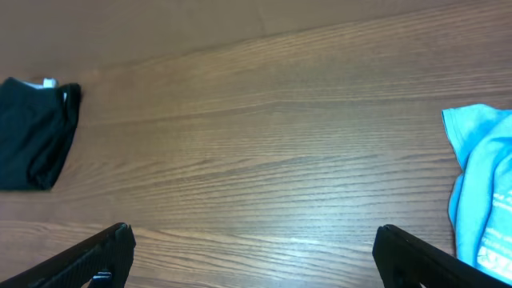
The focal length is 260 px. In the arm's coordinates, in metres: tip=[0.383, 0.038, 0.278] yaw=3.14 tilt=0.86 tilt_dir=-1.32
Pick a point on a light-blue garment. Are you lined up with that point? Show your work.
Light-blue garment: pixel (480, 199)
Spot straight below the gripper: (314, 246)
Gap right in the image: about 0.190 m
Gap up in the image: about 0.048 m
Image right, in the arm's axes = (cos(yaw), sin(yaw)) = (cos(3.14), sin(3.14)) = (-1.000, 0.002)
Image up, in the arm's axes = (-sin(yaw), cos(yaw)) = (-0.002, -1.000)
Move = gap right * image right + gap up * image up = 0.190 * (-1.000, 0.002) + 0.048 * (-0.002, -1.000) = (-0.190, -0.048) m
Goal = tip + move = (0.383, 0.038) + (-0.190, -0.048) = (0.193, -0.010) m
Length of the move = sqrt((-0.190)^2 + (-0.048)^2) = 0.196 m
Lined up (within 0.02 m)? 0.196 >= 0.02, so no
